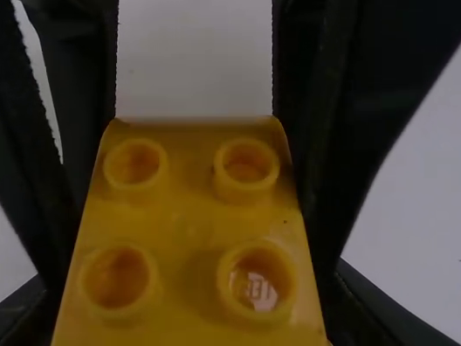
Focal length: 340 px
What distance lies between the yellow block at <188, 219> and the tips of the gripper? 1.6 inches
